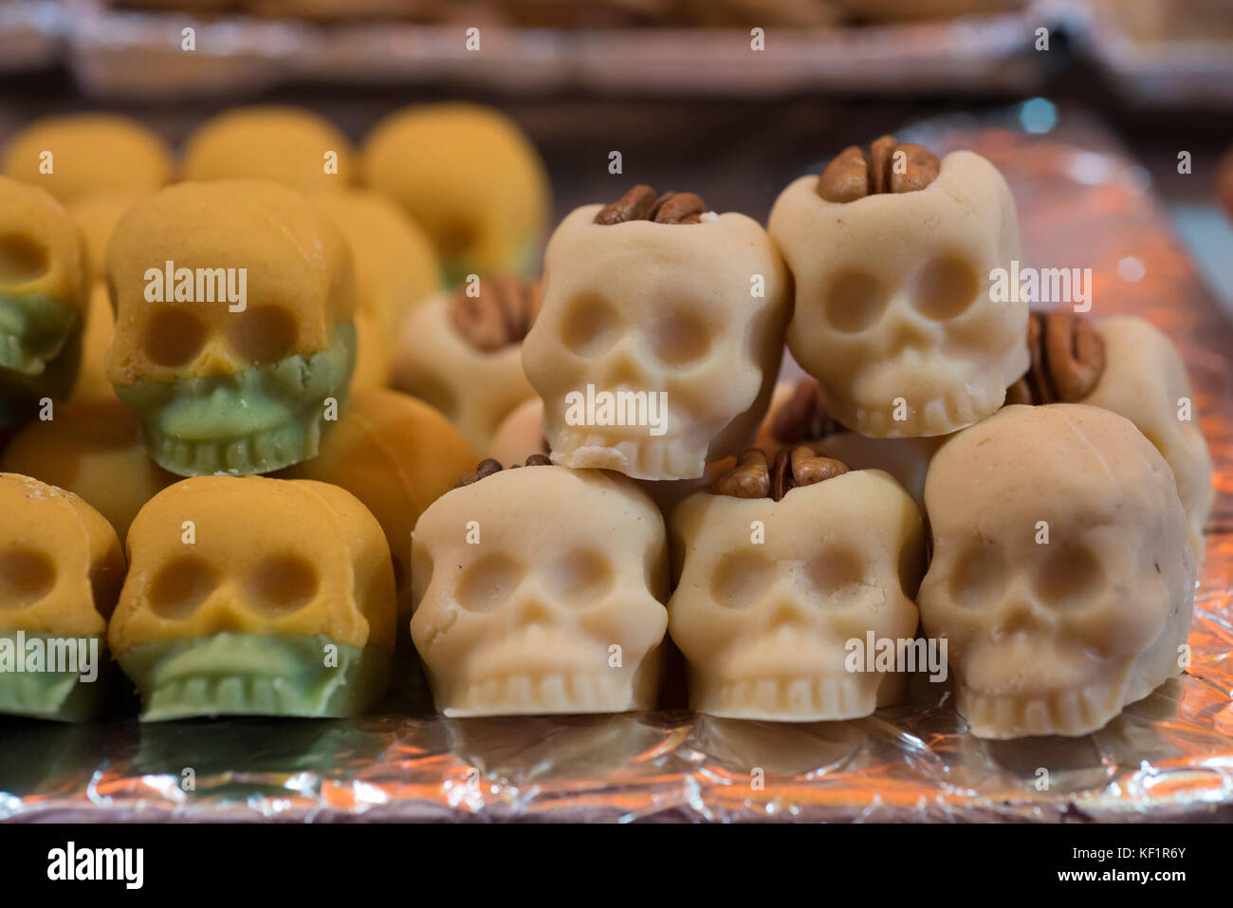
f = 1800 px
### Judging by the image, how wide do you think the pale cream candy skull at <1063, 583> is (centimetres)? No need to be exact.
4 centimetres.

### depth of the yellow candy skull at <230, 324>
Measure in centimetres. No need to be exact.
30 centimetres.

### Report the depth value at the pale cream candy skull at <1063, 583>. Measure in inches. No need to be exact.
11 inches.

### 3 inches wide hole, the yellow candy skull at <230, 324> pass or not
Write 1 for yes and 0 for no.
1

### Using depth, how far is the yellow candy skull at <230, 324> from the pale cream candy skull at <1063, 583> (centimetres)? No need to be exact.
14 centimetres.

